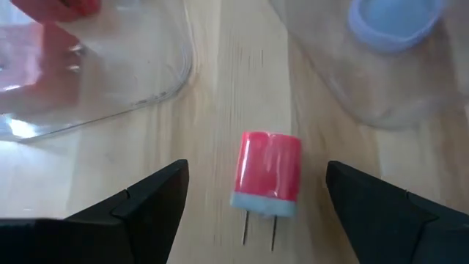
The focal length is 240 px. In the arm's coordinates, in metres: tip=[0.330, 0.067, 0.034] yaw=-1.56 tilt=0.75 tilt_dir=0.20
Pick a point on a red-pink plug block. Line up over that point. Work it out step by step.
Red-pink plug block: at (269, 175)
Spot straight below the gripper: (258, 175)
Error right in the picture ≈ 0.006 m
Error up in the picture ≈ -0.001 m
Picture right, in the arm's axes = (cos(yaw), sin(yaw)) = (cos(-1.56), sin(-1.56)) = (0.011, -1.000)
Picture up, in the arm's axes = (-sin(yaw), cos(yaw)) = (1.000, 0.011)
Move = error right · picture right + error up · picture up = 0.006 · (0.011, -1.000) + (-0.001) · (1.000, 0.011) = (-0.001, -0.006) m
New position = tip + move = (0.330, 0.067) + (-0.001, -0.006) = (0.329, 0.061) m
Length of the move = √((-0.001)² + (-0.006)²) = 0.006 m
Lined up before the move (within 0.02 m)? 0.006 < 0.02, so yes
